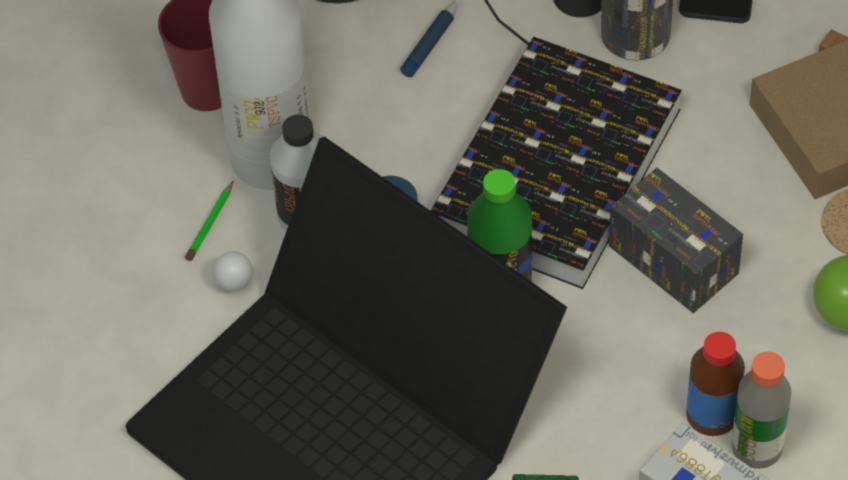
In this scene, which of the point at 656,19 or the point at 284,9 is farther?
the point at 656,19

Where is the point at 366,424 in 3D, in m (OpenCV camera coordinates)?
(-0.055, 0.177, 2.674)

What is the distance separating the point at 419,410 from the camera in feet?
8.800

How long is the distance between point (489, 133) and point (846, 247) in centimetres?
37.8

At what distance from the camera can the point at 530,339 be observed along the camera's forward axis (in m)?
2.584

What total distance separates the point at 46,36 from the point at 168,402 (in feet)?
1.610

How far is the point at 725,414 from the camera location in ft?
8.661

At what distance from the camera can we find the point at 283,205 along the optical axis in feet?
9.123

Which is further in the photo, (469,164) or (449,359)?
(469,164)

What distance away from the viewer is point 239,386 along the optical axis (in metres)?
2.703

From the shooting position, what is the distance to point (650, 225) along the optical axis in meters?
2.725

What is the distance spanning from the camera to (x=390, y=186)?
8.654 ft

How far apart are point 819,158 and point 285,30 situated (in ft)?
1.831

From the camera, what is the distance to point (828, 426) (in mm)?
2673

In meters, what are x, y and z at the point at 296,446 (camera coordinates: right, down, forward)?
(-0.122, 0.197, 2.662)

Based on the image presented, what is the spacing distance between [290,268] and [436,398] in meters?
0.201
